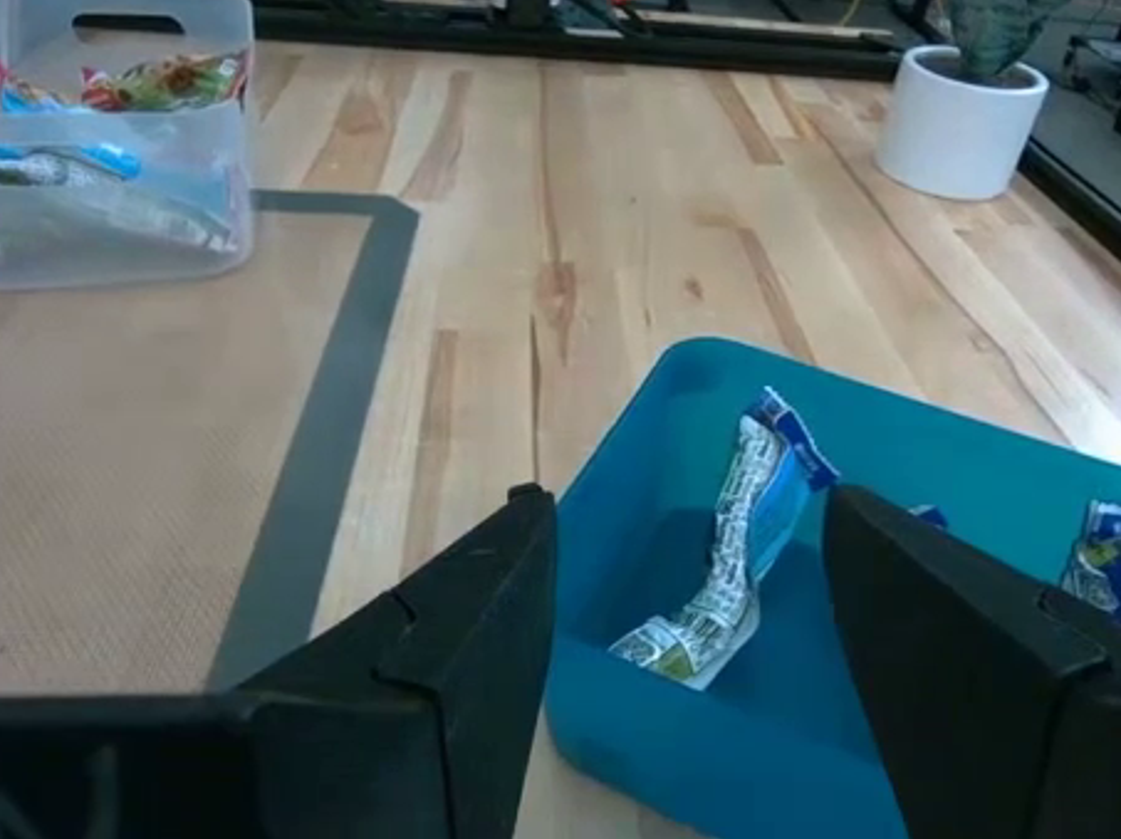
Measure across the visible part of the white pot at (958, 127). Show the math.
Actual size ~ 9.1 cm
Edge pixels: (889, 106), (1025, 141)
Size in pixels = sqrt((1025 - 889)**2 + (141 - 106)**2) = 140 px
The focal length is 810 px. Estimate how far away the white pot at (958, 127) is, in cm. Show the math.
Distance = focal length * actual size / size in pixels = 810 * 9.1 / 140 = 52.6 cm
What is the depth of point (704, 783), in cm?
18.9
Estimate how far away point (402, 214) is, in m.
0.448
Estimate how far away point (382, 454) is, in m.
0.300
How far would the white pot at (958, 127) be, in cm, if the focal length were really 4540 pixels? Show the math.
Distance = focal length * actual size / size in pixels = 4540 * 9.1 / 140 = 295.1 cm
